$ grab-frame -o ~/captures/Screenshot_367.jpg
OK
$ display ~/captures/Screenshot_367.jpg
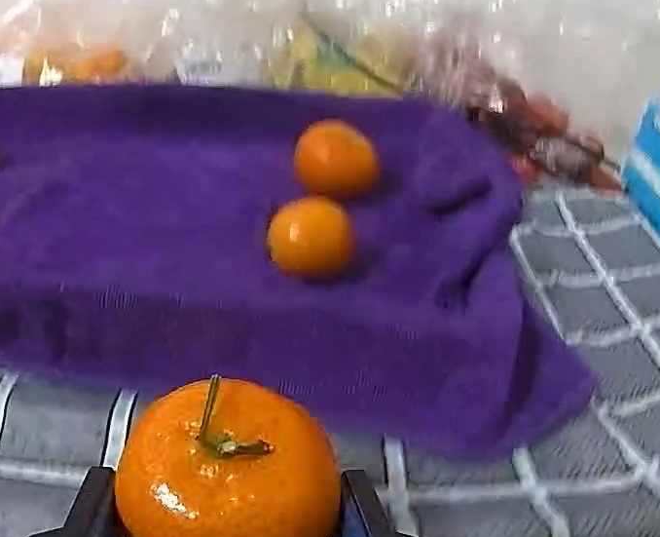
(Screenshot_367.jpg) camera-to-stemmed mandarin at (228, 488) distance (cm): 9.5
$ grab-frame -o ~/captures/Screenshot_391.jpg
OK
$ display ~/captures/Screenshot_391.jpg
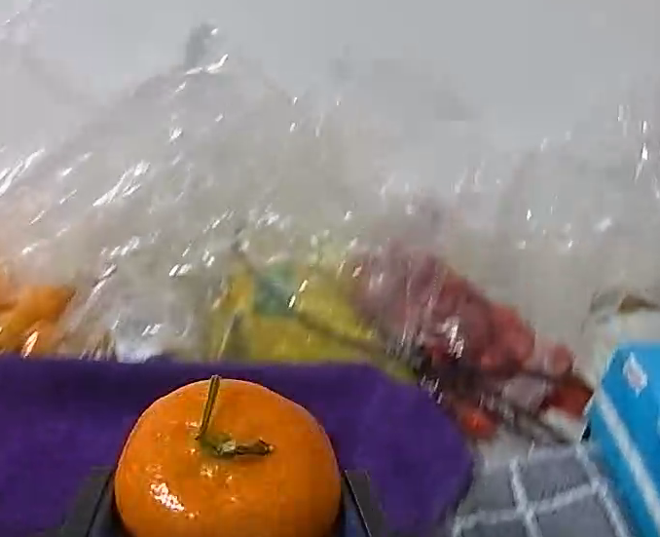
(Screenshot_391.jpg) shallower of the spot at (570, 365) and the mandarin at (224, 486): mandarin at (224, 486)
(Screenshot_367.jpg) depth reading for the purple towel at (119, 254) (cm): 24.3
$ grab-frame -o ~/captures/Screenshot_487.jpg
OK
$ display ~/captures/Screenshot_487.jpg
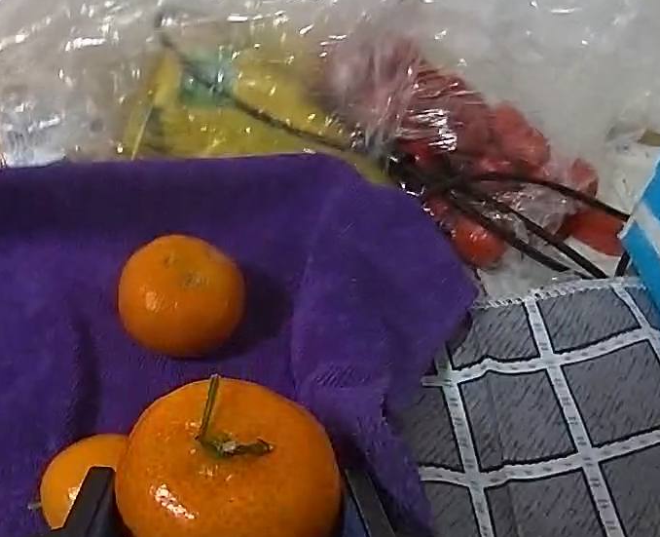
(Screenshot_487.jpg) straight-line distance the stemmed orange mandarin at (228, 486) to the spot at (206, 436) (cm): 1.0
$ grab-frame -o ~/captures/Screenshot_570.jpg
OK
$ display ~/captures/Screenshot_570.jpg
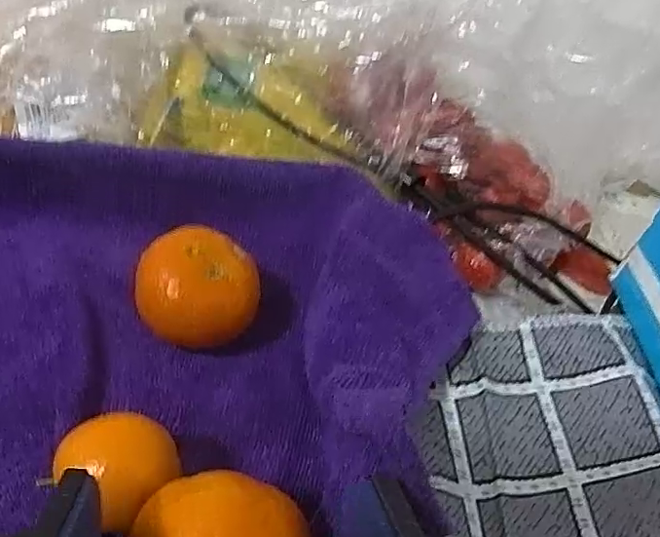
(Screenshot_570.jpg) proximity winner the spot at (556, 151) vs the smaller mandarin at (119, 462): smaller mandarin at (119, 462)
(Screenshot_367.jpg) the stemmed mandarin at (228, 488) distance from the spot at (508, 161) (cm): 26.8
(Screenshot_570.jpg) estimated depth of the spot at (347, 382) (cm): 15.8
